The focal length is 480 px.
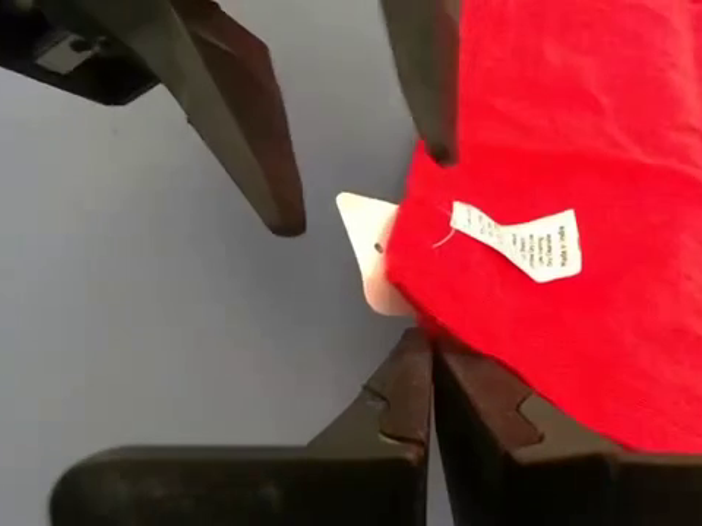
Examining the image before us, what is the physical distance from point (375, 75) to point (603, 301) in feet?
0.452

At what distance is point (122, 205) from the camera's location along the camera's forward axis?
196mm

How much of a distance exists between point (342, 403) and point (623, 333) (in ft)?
0.304

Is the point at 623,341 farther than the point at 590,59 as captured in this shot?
No

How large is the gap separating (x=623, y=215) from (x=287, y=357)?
0.130 m

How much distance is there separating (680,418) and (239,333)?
0.141m

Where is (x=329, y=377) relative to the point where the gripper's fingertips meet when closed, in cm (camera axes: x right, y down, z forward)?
(-2.7, 1.7, 4.3)

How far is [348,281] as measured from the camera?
0.166 metres

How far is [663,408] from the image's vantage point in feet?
0.439

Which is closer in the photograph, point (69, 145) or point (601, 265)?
point (601, 265)

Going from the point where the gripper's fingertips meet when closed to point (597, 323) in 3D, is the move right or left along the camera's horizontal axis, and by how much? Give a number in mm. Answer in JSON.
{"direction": "right", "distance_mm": 60}

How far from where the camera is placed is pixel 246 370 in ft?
0.511

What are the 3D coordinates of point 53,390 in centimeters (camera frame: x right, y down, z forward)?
(-9.6, 4.2, 16.1)

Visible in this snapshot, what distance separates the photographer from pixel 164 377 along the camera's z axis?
158 mm

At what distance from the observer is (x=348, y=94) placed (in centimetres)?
21.0

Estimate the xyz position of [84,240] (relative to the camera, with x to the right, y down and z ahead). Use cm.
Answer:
(-10.1, -0.9, 19.0)

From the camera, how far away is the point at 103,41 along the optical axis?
0.122 meters

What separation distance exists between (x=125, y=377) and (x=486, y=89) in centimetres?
17.9

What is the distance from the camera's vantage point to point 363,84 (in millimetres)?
212

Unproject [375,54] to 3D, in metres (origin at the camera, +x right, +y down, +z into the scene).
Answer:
(0.012, -0.097, 0.221)

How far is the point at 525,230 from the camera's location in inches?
6.50

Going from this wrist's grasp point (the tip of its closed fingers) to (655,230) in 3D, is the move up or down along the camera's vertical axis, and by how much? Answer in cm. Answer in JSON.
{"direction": "up", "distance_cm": 3.1}

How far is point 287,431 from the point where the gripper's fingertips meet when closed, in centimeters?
6.2

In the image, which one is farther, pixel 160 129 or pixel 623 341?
pixel 160 129

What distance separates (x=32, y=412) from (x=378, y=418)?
0.144 m
